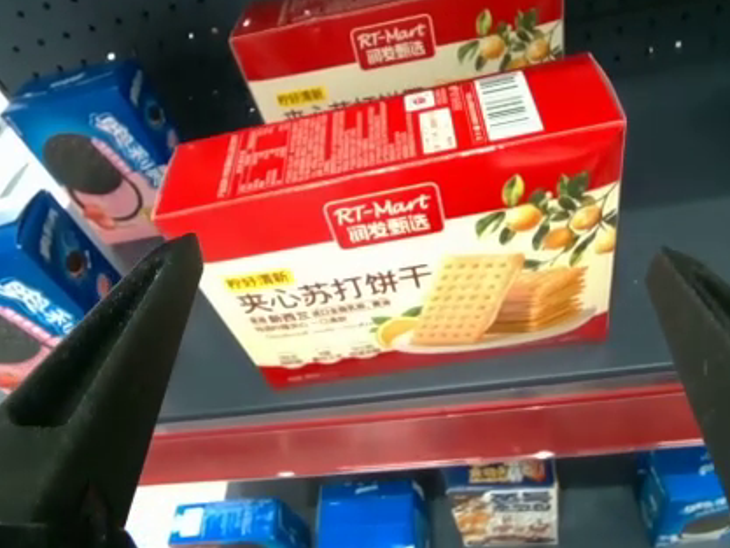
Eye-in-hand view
What's the depth to point <37, 14>?
[A] 19.4 inches [B] 6.2 inches [C] 10.9 inches [D] 34.4 inches
A
Distance from point <687, 84> to point <657, 365>?
[A] 10.8 inches [B] 7.6 inches
A
Verify: point <687, 84> has smaller depth from the camera than point <657, 365>.
[A] Yes [B] No
B
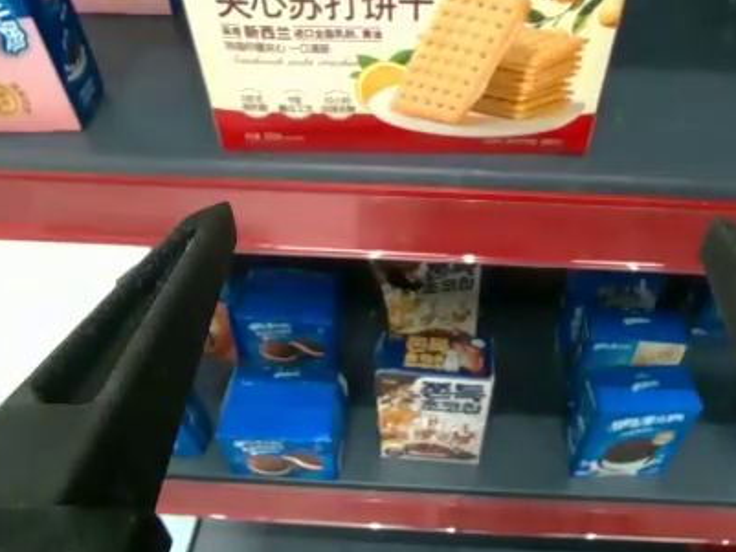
What's the depth to point <325, 114>?
[A] 1.8 inches [B] 3.5 inches [C] 12.5 inches [D] 6.6 inches
C
Distance from point <612, 65> to point <340, 44>?
[A] 8.5 inches [B] 14.7 inches
A
Verify: point <270, 98> has smaller depth from the camera than point <670, 61>.
[A] Yes [B] No
A
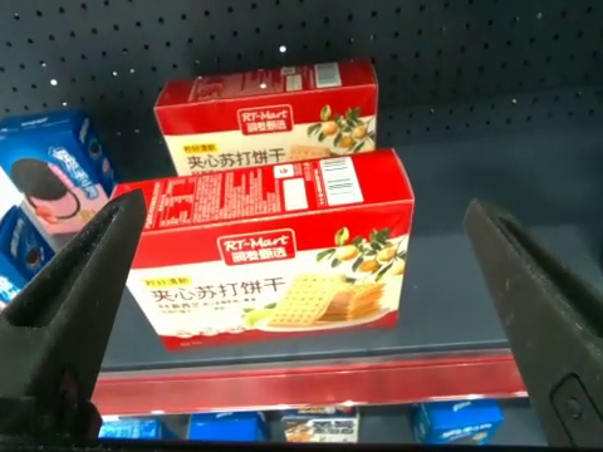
What's the depth to point <256, 335>?
[A] 27.7 inches [B] 13.7 inches
B
Distance from point <534, 219> to point <256, 335>?
[A] 8.2 inches [B] 12.3 inches
B
Verify: point <244, 408> has smaller depth from the camera than point <534, 219>.
[A] No [B] Yes
B
